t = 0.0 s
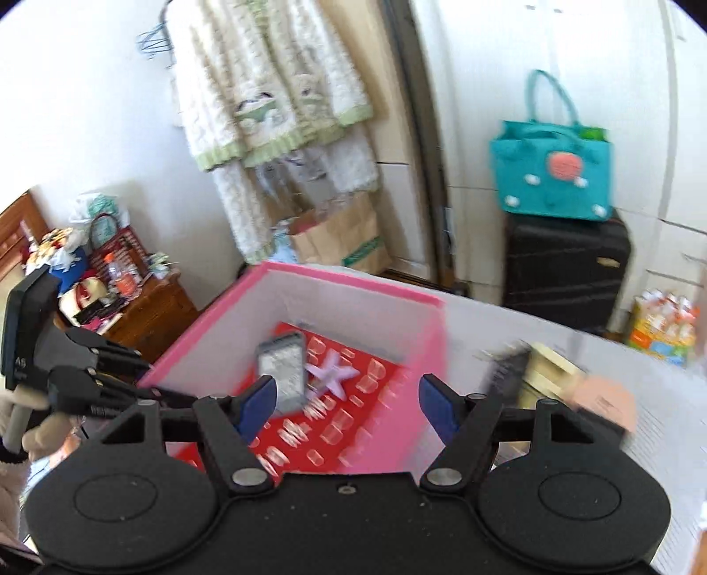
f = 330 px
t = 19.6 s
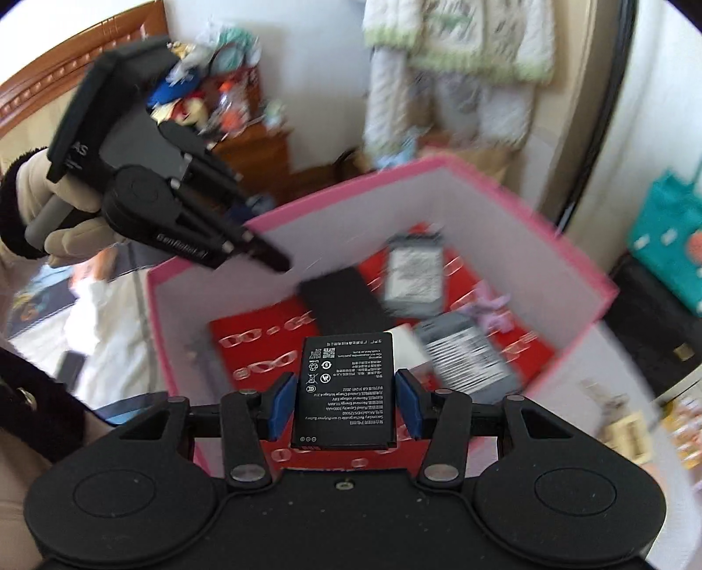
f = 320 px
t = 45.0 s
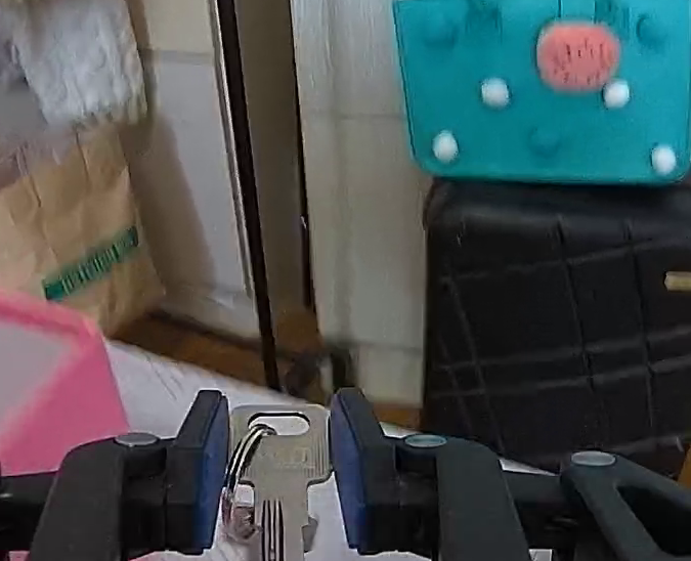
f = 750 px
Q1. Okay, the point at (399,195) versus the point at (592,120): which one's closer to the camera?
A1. the point at (592,120)

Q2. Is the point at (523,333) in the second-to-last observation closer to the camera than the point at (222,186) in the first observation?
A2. yes

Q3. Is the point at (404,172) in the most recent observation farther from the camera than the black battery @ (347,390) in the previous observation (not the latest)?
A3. yes

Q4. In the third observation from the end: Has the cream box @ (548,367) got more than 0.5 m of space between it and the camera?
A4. no

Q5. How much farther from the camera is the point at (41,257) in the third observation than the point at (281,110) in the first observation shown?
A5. 0.254 m

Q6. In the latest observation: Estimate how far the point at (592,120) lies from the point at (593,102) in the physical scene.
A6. 0.019 m

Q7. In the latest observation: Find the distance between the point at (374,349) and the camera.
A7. 1.227 m

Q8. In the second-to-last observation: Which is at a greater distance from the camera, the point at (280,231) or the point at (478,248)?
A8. the point at (478,248)

